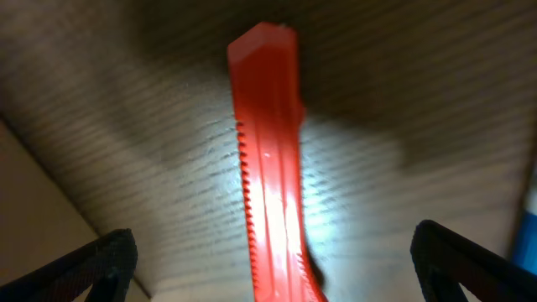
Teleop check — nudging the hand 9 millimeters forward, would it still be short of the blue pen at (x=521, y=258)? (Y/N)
Y.

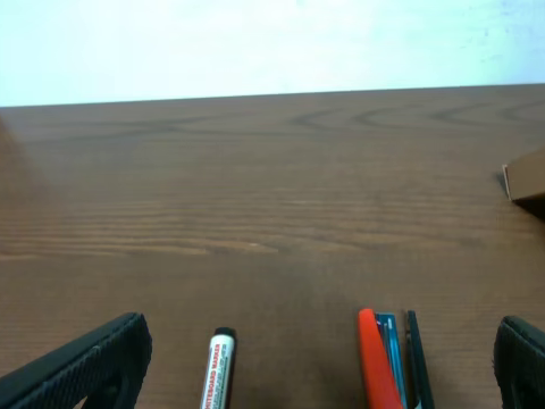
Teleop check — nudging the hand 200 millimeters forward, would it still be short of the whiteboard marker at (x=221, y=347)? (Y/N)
N.

